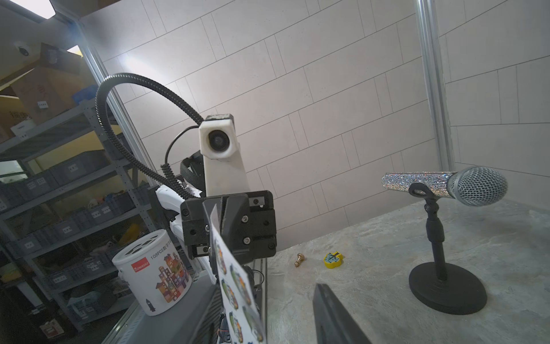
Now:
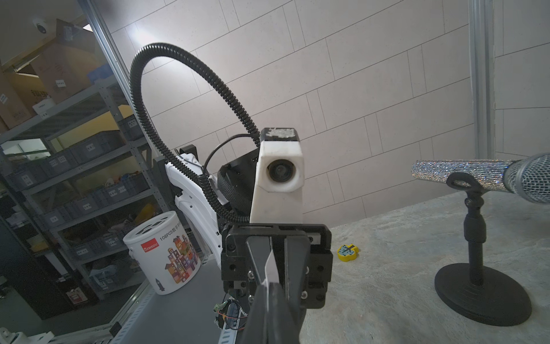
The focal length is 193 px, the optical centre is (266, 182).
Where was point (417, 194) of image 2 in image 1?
[393, 202]
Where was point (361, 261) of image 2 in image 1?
[345, 267]
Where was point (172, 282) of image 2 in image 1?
[163, 301]
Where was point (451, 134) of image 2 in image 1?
[417, 148]
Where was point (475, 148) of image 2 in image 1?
[438, 159]
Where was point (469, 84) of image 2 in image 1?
[427, 105]
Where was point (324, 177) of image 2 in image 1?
[308, 189]
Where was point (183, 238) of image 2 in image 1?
[174, 256]
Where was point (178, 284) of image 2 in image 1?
[169, 303]
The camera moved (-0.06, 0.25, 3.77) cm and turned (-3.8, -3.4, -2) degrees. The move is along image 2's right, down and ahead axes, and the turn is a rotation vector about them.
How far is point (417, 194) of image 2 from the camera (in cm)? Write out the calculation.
In image 1: (393, 202)
Lens distortion: small
With the camera's turn undone = (393, 202) rotated by (3.8, 3.4, 2) degrees = (409, 194)
Disparity in x = 409 - 417 = -8 px, too small to triangulate
Estimated depth ≈ 67.6 cm
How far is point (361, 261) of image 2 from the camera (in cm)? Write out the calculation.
In image 1: (345, 267)
Lens distortion: small, but non-square pixels can throw off triangulation
Estimated depth ≈ 50.4 cm
